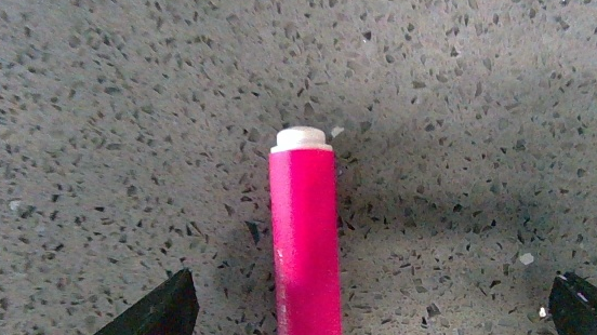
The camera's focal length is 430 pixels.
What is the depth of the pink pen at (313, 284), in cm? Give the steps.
Real span: about 1.4 cm
Edges: (276, 286), (339, 283)
Span in pixels = sqrt((339 - 276)^2 + (286 - 283)^2) = 63 px
Distance from the camera = focal length * real span / span in pixels = 430 * 1.4 / 63 = 9.6 cm
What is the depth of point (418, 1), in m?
0.108
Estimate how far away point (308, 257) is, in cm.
9.5
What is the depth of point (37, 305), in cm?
10.7
